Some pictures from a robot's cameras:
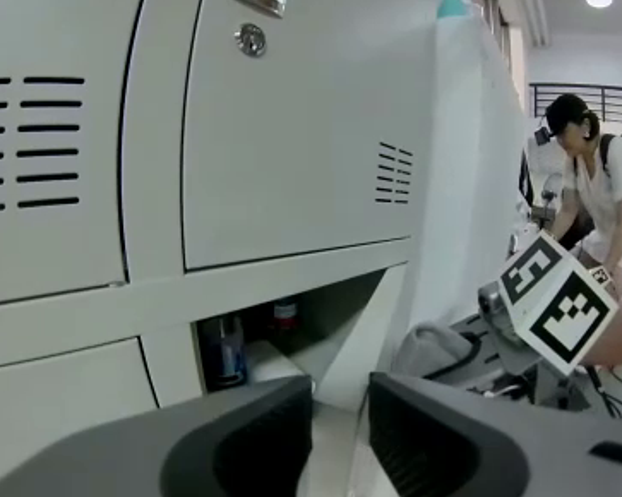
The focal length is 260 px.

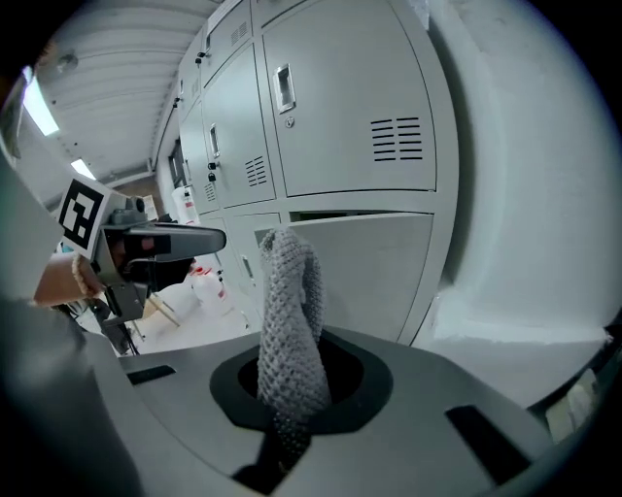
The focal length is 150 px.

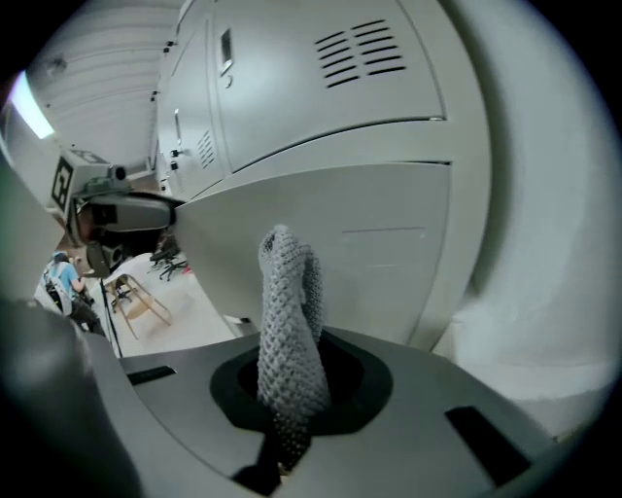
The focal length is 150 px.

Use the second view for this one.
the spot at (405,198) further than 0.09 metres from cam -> Yep
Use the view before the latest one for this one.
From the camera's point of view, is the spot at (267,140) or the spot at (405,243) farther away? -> The farther one is the spot at (267,140).
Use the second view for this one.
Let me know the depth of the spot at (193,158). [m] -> 0.44 metres or so.
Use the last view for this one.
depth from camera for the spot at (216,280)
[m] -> It's 0.15 metres away.
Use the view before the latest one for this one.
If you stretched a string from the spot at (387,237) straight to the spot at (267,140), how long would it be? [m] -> They're about 0.30 metres apart.
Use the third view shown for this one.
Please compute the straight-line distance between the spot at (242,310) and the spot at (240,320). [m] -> I get 0.02 metres.
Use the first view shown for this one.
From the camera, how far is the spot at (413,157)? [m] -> 0.28 metres or so.
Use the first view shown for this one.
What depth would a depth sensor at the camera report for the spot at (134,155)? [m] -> Its depth is about 0.11 metres.
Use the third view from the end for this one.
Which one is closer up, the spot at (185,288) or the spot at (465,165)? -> Going with the spot at (185,288).
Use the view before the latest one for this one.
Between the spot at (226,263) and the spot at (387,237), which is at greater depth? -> The spot at (226,263).
